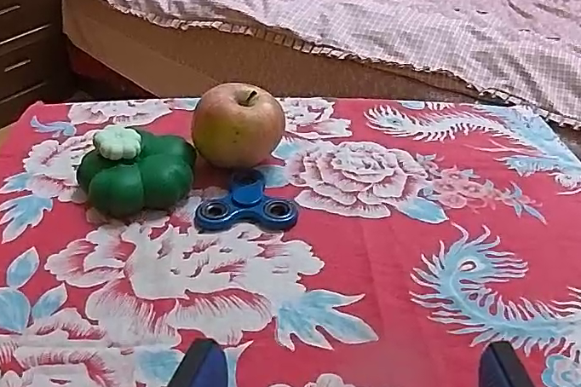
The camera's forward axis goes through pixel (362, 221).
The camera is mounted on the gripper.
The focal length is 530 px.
Compute the position of the apple relative to the camera in centimetres. Axis convention: x right, y down, z forward.
(-8.7, -6.8, 37.3)
